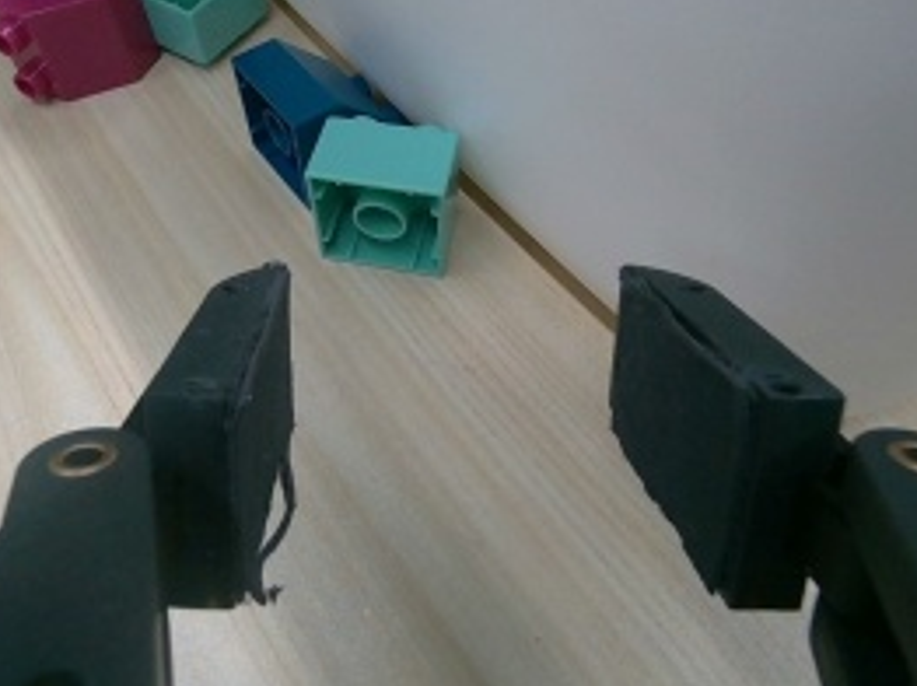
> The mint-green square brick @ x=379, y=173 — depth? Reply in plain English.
I'd estimate 16.7 cm.
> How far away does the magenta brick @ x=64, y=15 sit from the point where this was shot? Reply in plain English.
Looks like 21.2 cm.
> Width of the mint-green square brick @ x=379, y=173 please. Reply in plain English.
3.4 cm wide.
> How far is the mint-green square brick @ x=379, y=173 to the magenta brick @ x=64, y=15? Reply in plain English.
Just about 11.1 cm.
